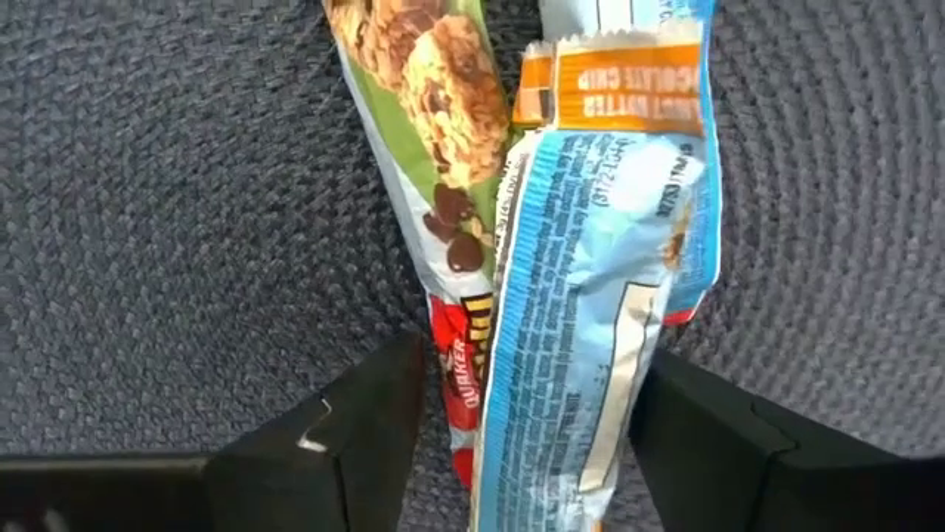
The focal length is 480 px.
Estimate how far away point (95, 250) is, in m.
0.10
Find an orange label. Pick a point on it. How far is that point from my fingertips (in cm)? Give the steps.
Where the fingertips would meet: pixel (521, 354), depth ~ 11.0 cm
Orange label: pixel (628, 87), depth ~ 7.5 cm
Forward = object depth - fingertip depth = 7.5 - 11.0 = -3.5 cm
Right of the fingertips ~ 1.4 cm
Down from the fingertips ~ -4.8 cm
Distance = sqrt(forward**2 + right**2 + down**2) = sqrt((-3.5)**2 + 1.4**2 + (-4.8)**2) = 6.1 cm
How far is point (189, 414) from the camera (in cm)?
11.6
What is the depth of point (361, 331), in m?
0.12
